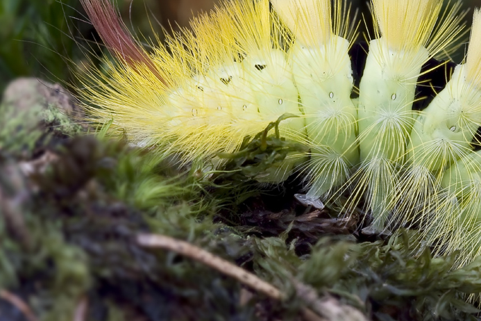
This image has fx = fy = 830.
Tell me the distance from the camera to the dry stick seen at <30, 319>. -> 4.9 centimeters
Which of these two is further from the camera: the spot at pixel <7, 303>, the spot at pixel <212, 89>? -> the spot at pixel <212, 89>
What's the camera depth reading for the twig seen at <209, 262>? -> 5.5 centimeters
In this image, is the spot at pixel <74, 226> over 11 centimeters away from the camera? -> no
